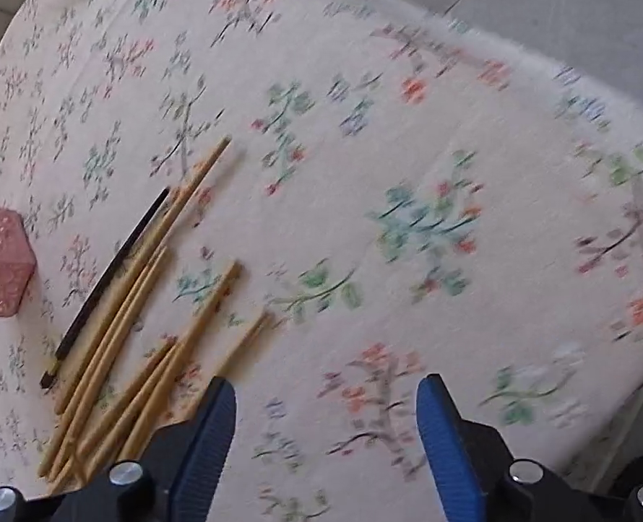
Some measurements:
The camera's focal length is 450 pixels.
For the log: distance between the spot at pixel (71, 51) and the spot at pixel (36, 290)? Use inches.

about 8.1 inches

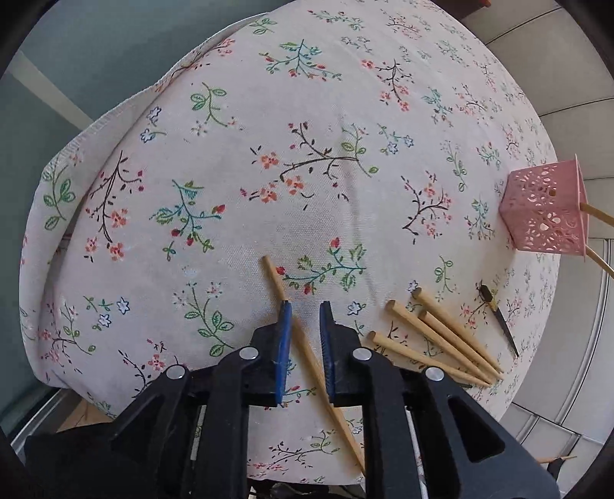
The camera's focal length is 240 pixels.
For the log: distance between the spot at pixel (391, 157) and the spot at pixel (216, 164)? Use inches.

about 4.4 inches

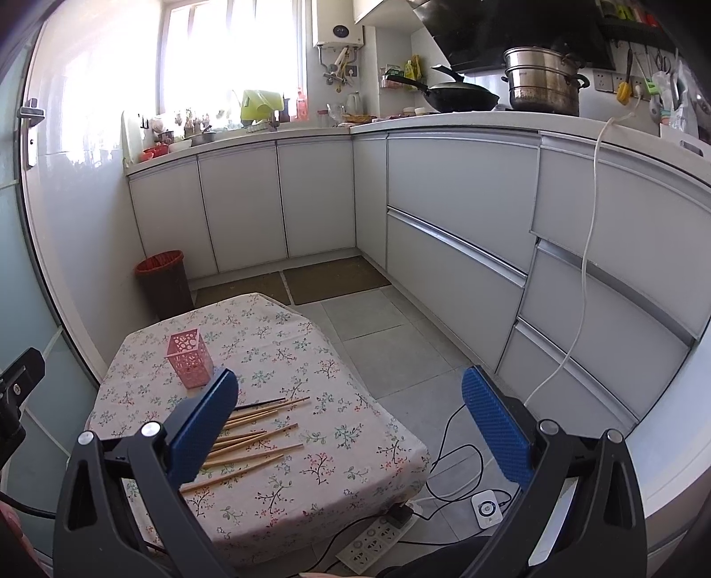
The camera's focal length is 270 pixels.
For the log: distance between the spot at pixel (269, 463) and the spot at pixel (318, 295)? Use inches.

about 38.9 inches

